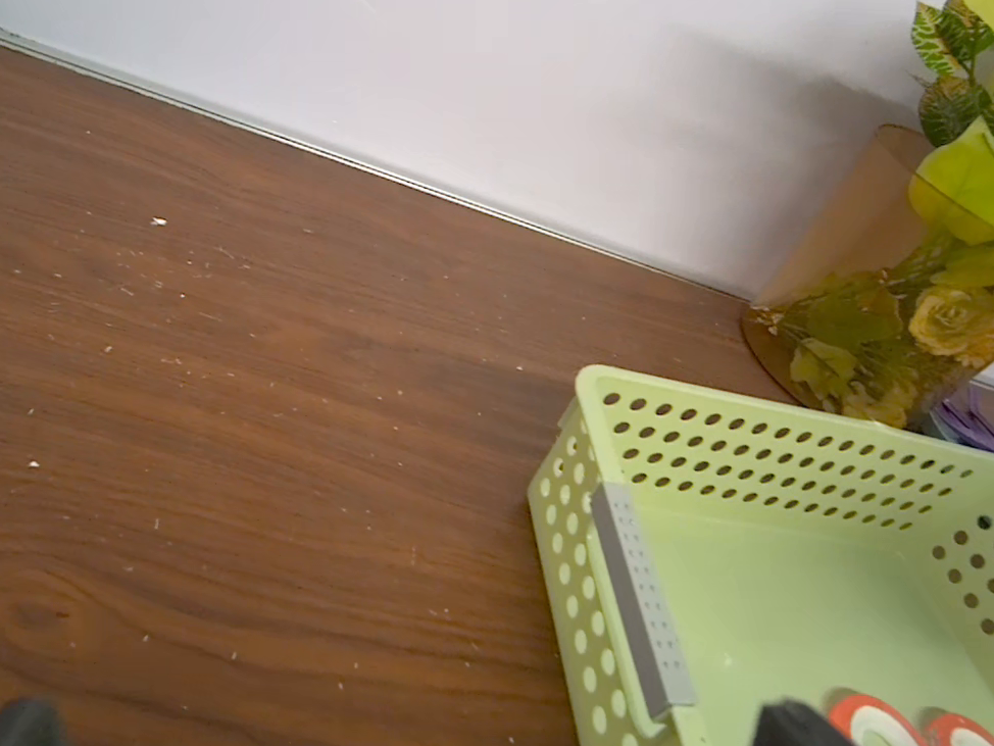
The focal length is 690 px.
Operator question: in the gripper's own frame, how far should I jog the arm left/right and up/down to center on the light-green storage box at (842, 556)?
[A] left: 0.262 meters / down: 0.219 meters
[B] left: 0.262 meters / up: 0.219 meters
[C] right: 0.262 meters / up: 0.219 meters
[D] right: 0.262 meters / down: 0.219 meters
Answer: D
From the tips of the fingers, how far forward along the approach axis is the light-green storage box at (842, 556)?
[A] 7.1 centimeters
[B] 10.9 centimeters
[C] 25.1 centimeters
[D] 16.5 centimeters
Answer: C
